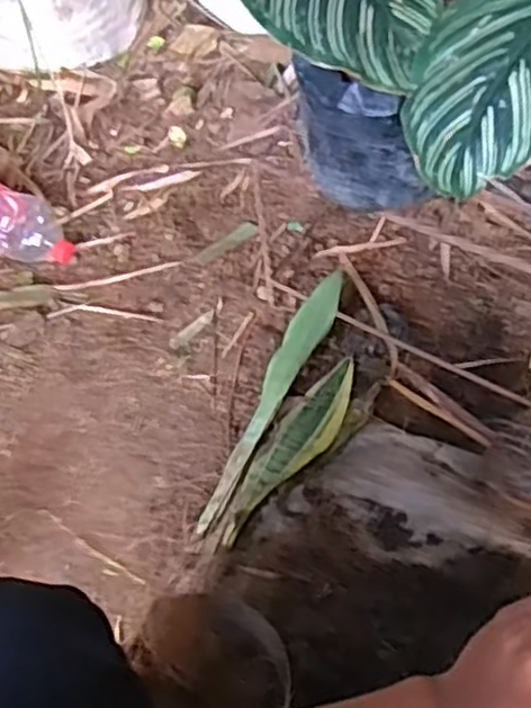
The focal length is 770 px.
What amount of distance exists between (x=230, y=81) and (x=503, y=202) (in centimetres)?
49.7

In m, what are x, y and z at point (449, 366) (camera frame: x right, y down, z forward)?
(0.222, 0.015, 0.936)

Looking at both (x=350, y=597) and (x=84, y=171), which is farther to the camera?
(x=84, y=171)

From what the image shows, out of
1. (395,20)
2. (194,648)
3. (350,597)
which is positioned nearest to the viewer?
(395,20)

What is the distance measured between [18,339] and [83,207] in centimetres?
25.7

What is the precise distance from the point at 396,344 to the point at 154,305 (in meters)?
0.332

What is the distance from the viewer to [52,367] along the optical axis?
101.4cm

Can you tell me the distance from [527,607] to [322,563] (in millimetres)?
436

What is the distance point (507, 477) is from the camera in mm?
798

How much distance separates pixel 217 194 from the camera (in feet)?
3.786

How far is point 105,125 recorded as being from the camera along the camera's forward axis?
123.8cm

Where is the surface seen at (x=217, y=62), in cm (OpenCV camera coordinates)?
(-8.1, -49.4, 129.7)

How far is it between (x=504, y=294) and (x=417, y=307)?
111mm

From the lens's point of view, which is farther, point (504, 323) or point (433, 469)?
point (504, 323)

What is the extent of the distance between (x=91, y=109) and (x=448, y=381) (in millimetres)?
746

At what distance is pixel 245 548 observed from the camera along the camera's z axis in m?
0.843

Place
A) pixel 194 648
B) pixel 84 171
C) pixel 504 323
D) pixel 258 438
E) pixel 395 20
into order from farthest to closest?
pixel 84 171, pixel 504 323, pixel 258 438, pixel 194 648, pixel 395 20

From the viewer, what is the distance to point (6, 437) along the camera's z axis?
964 millimetres

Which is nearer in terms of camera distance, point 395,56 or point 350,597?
point 395,56

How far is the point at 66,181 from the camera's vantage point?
3.944ft

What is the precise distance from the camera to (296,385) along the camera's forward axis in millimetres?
950

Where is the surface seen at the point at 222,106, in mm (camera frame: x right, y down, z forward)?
(-69, -396, 1225)

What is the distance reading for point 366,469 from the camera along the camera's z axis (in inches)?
34.56
